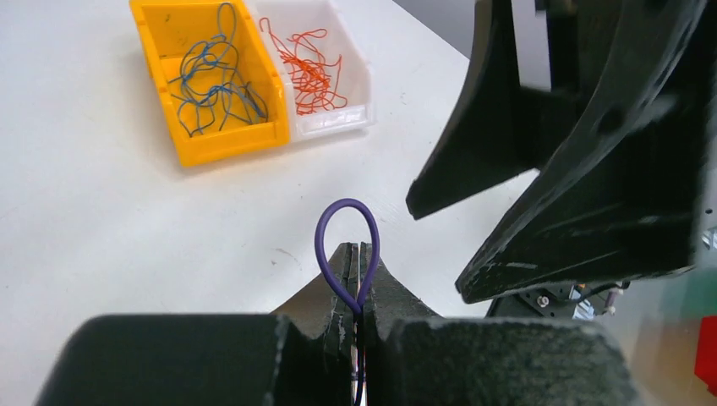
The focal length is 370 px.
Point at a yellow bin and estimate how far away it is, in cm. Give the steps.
Location: (177, 23)
Edges: (156, 87), (267, 54)
Size in pixels = √((267 - 156)² + (87 - 54)²) = 116 px
Real size ≈ 11.9 cm
Distance from the camera = focal length · real size / size in pixels = 370 · 11.9 / 116 = 38.0 cm
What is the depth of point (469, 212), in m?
0.499
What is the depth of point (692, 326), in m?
0.533
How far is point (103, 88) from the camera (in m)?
0.411
